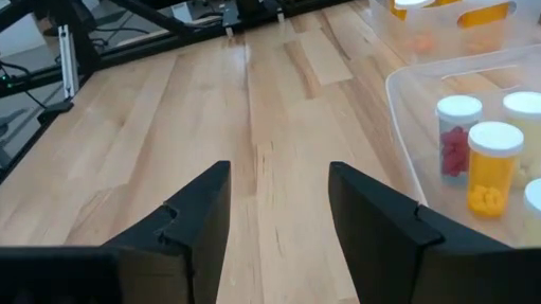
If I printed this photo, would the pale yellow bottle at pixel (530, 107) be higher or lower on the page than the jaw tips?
The pale yellow bottle at pixel (530, 107) is higher in the photo.
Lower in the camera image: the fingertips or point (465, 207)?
Point (465, 207) is lower in the camera image.
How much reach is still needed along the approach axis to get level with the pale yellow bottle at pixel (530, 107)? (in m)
Roughly 0.105 meters ahead of the tips.
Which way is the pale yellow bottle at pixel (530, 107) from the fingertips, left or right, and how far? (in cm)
Probably 16.4 centimeters right.
